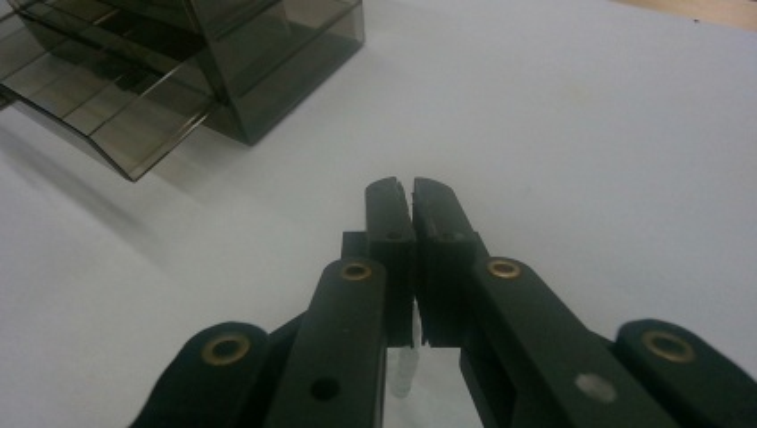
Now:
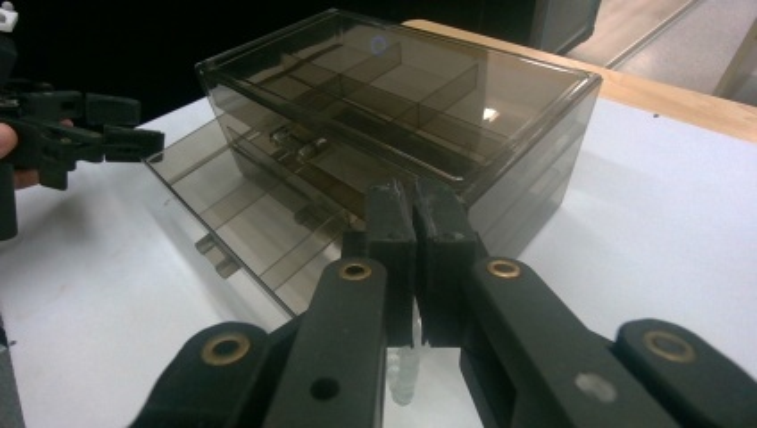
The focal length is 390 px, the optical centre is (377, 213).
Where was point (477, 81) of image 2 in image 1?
out of view
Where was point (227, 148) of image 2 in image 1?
[13, 15]
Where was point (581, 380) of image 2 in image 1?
on the gripper
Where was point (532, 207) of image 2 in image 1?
[311, 25]
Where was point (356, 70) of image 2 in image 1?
out of view
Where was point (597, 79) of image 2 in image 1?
out of view
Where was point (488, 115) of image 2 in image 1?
out of view
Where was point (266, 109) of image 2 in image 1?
out of view
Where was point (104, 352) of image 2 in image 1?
out of view
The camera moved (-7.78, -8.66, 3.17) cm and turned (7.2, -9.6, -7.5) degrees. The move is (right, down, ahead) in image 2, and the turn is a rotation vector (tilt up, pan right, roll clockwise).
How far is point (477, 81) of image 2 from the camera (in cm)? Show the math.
Match in image 1: out of view, so can't triangulate
Depth by eye ≈ 25.7 cm
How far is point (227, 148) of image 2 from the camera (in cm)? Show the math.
Match in image 1: (13, 15)
Lens distortion: small
With the camera's turn undone = (13, 15) rotated by (-7.2, 9.6, 7.5) degrees = (155, 58)
Shift in y = 58 − 148 = -90 px
Pixels from centre = 58 − 213 = -155 px
Depth = (focal length × move down − pixels from centre × move ahead) ÷ shift = (390 × (-8.66) − (-155) × 3.17) ÷ (-90) = (-3377.4 − (-491.35)) ÷ (-90) = -2886.05 ÷ (-90) = 32.1 cm
